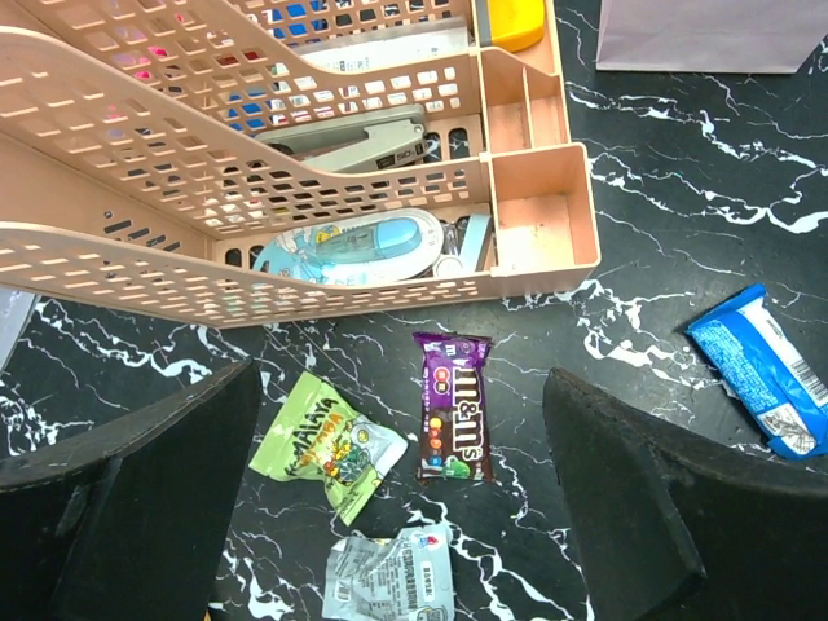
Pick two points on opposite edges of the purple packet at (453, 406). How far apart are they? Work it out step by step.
Actual size ≈ 10.9 cm
Opposite edges: (452, 335), (455, 477)
Size in pixels = √((455 - 452)² + (477 - 335)²) = 142 px
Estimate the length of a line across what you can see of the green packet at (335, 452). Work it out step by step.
Actual size ≈ 10.0 cm
Opposite edges: (275, 417), (381, 479)
Size in pixels = √((381 - 275)² + (479 - 417)²) = 123 px
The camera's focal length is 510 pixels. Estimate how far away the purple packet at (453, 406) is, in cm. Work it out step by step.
Depth = focal length · actual size / size in pixels = 510 · 10.9 / 142 = 39.1 cm
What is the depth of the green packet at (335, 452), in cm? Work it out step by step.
Depth = focal length · actual size / size in pixels = 510 · 10.0 / 123 = 41.5 cm
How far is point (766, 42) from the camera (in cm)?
36.8
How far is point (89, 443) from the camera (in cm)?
8.5
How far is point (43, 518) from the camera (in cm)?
6.2
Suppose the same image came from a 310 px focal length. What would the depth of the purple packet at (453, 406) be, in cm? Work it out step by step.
Depth = focal length · actual size / size in pixels = 310 · 10.9 / 142 = 23.8 cm
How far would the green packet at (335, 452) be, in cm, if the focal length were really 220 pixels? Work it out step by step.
Depth = focal length · actual size / size in pixels = 220 · 10.0 / 123 = 17.9 cm
